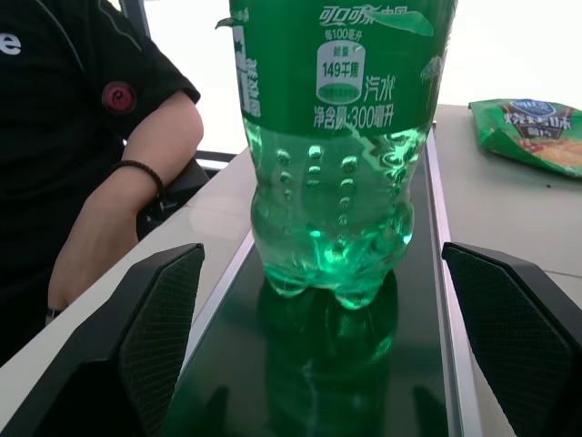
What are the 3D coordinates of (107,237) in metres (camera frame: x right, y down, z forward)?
(-0.212, 0.020, 0.421)

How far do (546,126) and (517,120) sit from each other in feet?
0.10

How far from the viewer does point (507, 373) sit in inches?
2.87

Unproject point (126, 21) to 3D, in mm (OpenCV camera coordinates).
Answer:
(-246, -304, 543)

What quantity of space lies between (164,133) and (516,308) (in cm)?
51.9

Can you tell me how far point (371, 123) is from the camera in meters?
0.09

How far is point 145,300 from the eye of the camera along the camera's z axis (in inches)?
2.65

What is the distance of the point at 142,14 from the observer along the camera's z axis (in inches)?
34.53

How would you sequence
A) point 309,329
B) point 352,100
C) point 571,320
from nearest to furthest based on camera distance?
point 571,320
point 352,100
point 309,329

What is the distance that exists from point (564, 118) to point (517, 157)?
0.11 metres

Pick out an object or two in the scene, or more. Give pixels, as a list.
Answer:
- bottle (338,182)

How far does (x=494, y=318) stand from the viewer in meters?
0.08

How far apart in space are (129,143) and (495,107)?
19.14 inches

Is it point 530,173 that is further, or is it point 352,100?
point 530,173

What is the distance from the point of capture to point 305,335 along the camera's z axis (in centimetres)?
12.8

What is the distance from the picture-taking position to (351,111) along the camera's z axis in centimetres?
8.6

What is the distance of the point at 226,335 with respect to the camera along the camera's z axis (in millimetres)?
129

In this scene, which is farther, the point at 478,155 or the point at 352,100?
the point at 478,155
